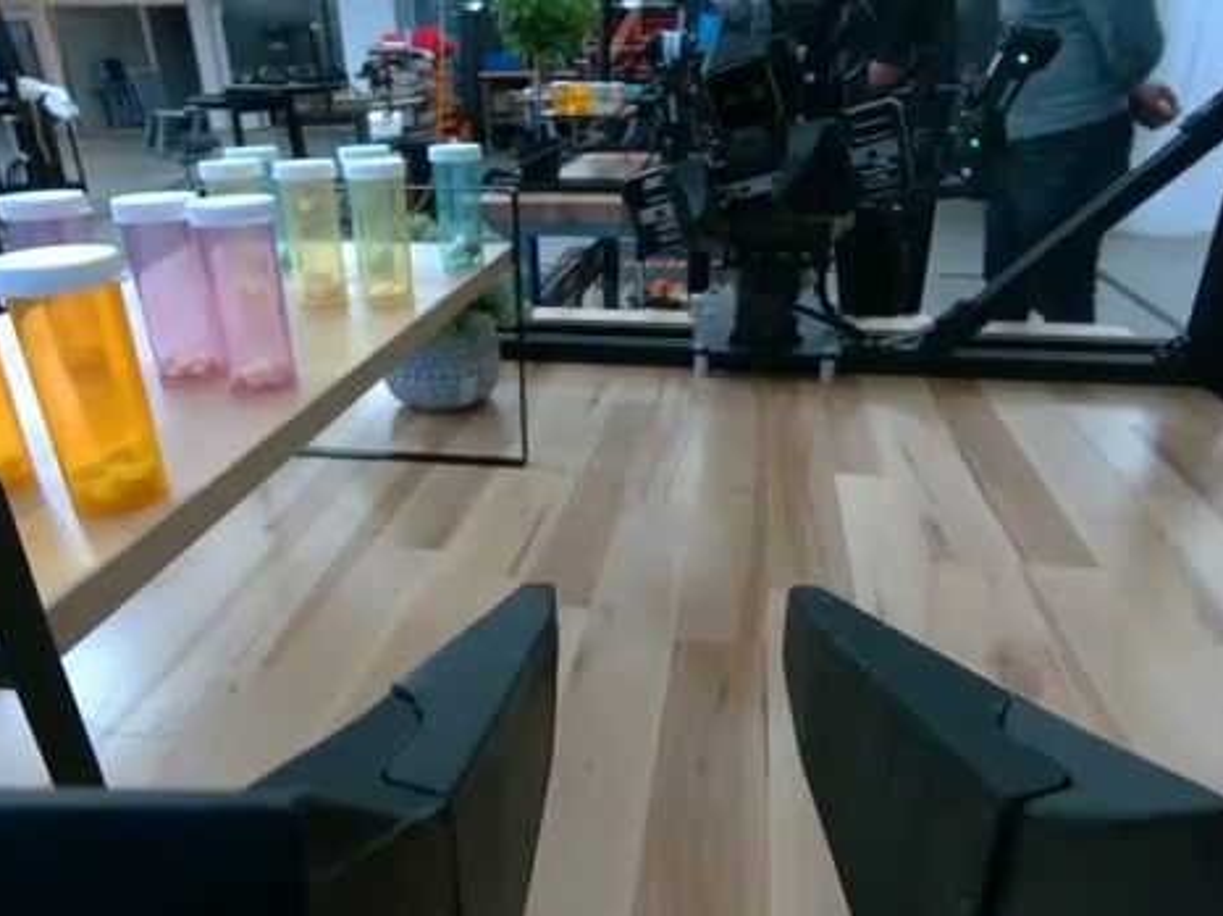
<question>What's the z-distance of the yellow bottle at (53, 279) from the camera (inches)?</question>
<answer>7.1 inches</answer>
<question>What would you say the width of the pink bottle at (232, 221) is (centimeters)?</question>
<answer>2.2 centimeters</answer>
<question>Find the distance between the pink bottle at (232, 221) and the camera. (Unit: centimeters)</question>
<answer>26.5 centimeters</answer>
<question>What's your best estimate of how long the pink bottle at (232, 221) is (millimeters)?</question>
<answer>63 millimeters</answer>
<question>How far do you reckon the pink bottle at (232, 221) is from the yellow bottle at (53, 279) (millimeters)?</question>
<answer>92 millimeters</answer>
